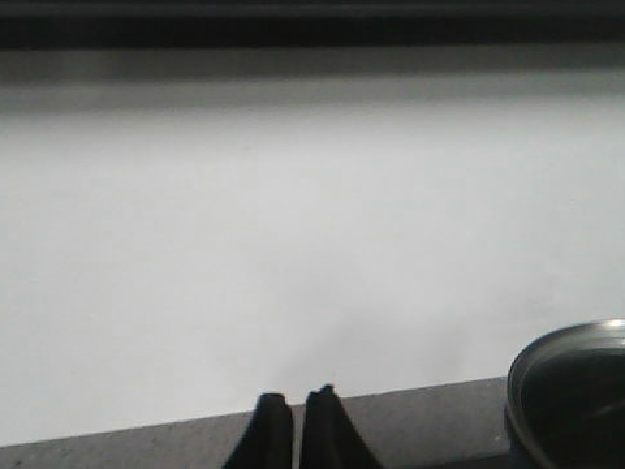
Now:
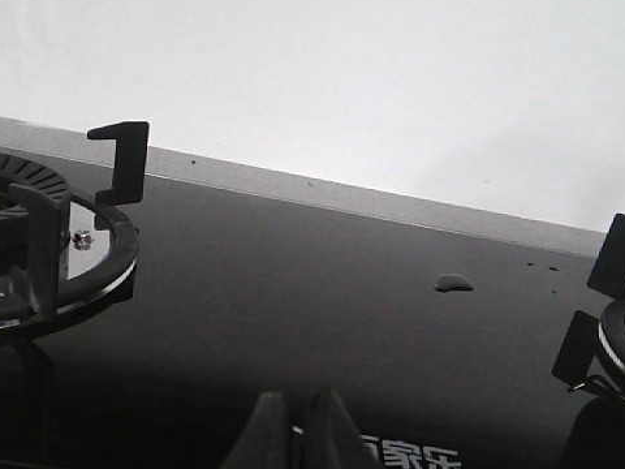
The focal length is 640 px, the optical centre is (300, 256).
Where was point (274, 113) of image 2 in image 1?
[92, 385]
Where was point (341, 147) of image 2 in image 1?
[177, 392]
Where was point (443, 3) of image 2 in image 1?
[240, 237]
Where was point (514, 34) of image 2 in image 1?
[320, 245]
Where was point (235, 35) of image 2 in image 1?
[22, 328]
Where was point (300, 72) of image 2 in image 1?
[108, 339]
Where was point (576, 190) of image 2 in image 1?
[422, 358]
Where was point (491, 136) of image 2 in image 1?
[326, 337]
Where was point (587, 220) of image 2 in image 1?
[440, 379]
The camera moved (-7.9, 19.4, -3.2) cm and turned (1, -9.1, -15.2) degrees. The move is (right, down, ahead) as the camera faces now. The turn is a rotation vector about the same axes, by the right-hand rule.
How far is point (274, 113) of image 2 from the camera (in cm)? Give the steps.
Same point in image 1: (92, 385)
Lens distortion: small
With the camera's turn undone = (92, 385) rotated by (-1, 9.1, 15.2) degrees = (172, 347)
Shift in y = 347 - 113 = 234 px
Pixels from centre = 347 - 256 = 91 px
Depth = (focal length * move down - pixels from centre * move ahead) / shift = (640 * 19.4 - 91 * (-3.2)) / 234 = (12416 - (-291.2)) / 234 = 12707.2 / 234 = 54.3 cm
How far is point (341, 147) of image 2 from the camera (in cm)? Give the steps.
Same point in image 1: (177, 392)
Lens distortion: small
With the camera's turn undone = (177, 392) rotated by (-1, 9.1, 15.2) degrees = (247, 377)
Shift in y = 377 - 147 = 230 px
Pixels from centre = 377 - 256 = 121 px
Depth = (focal length * move down - pixels from centre * move ahead) / shift = (640 * 19.4 - 121 * (-3.2)) / 230 = (12416 - (-387.2)) / 230 = 12803.2 / 230 = 55.7 cm
